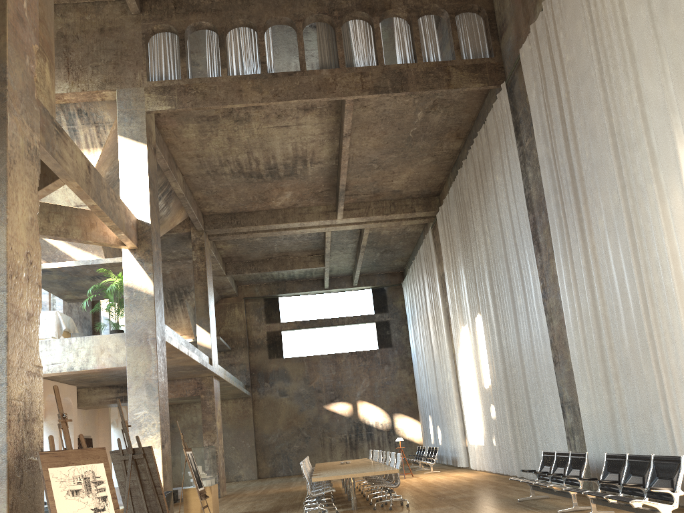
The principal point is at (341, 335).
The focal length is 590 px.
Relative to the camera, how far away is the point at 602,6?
339 inches

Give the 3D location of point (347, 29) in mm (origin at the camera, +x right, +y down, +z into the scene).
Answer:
(132, -7114, 13611)

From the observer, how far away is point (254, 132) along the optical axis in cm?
1509

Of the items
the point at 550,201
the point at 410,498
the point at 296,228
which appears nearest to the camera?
the point at 550,201

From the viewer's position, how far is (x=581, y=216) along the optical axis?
32.6 ft

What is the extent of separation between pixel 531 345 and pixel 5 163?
10350 mm

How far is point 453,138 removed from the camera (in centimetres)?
1647

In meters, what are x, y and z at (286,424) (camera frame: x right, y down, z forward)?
(-2.68, 4.25, 28.16)

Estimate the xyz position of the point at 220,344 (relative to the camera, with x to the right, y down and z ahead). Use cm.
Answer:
(-545, 38, 2638)

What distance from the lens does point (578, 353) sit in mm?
10378

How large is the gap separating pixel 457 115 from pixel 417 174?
340 centimetres

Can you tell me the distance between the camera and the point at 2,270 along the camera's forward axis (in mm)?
4991

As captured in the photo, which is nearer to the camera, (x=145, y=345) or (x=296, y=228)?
(x=145, y=345)

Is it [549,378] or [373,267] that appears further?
[373,267]

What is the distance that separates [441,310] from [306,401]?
396 inches

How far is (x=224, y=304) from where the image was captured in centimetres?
2878

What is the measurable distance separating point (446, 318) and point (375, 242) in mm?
5580

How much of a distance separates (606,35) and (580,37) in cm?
91

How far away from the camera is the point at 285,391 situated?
28.4 metres

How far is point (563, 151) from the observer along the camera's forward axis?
10.2 meters

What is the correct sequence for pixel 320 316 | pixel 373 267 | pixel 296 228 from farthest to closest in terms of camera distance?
pixel 320 316, pixel 373 267, pixel 296 228

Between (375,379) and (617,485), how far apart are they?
21.2m

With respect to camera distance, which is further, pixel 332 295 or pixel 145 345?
pixel 332 295
